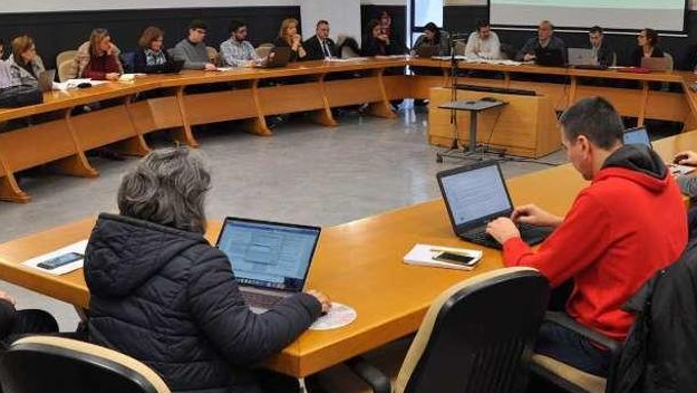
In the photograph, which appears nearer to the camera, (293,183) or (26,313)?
(26,313)

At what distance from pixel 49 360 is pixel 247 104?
7476mm

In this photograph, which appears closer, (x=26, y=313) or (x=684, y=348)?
(x=684, y=348)

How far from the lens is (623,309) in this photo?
2.30 m

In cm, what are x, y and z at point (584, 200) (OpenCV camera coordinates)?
(65, 1, 240)

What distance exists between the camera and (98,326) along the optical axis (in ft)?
6.41

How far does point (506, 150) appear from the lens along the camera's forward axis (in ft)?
25.9

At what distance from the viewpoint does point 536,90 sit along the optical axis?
907 centimetres

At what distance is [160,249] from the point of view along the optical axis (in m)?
1.89

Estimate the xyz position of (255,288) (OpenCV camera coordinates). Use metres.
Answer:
(-0.26, 0.26, 2.47)

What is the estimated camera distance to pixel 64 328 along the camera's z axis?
385cm

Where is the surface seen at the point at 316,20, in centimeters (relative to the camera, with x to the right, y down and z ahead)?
(-46, -252, 1254)

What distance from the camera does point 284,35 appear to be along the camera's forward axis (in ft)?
32.3

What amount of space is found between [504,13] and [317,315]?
9952 mm

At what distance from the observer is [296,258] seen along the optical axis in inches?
96.0

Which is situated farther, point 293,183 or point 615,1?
point 615,1

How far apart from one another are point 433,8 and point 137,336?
11.6 metres

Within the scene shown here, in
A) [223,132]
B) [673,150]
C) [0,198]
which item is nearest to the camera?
[673,150]

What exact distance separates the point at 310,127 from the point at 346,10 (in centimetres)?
382

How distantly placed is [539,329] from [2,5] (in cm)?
847

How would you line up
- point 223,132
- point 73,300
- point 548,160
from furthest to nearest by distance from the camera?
1. point 223,132
2. point 548,160
3. point 73,300

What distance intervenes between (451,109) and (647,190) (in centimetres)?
566

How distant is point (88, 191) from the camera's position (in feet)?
21.8
